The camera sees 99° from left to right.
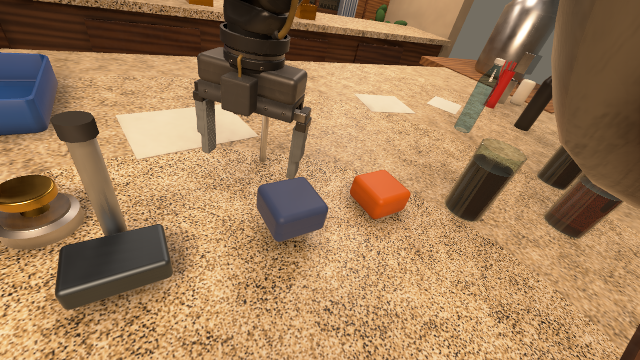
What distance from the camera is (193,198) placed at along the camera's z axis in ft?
1.79

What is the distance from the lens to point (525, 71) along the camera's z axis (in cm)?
194.9

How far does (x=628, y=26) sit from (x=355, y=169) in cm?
73.4

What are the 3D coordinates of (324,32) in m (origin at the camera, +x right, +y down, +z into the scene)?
(0.044, -1.446, 2.689)

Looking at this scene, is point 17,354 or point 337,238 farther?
point 337,238

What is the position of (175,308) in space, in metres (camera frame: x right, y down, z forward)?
(-0.200, 0.178, 0.379)

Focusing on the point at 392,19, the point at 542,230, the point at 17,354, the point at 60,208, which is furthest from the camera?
the point at 392,19

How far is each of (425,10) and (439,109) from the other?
3431 mm

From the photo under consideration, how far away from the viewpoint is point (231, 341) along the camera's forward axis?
0.36 metres

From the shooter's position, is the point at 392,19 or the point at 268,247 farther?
the point at 392,19

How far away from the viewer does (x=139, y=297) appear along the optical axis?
0.38 meters

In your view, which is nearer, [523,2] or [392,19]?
[523,2]

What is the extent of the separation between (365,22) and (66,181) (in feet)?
11.73

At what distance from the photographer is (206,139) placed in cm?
35.9

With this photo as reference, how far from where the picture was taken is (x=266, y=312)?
0.40 m

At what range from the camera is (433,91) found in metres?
1.52

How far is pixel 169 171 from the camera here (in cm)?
59.5

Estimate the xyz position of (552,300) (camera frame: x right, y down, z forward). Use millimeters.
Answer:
(440, 228, 519)

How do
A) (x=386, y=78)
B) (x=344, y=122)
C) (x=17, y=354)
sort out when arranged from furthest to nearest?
(x=386, y=78)
(x=344, y=122)
(x=17, y=354)

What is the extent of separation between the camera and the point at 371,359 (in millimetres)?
377

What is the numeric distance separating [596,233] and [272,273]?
2.807 feet

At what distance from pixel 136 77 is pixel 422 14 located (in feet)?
13.67

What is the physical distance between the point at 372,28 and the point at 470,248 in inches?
120.55
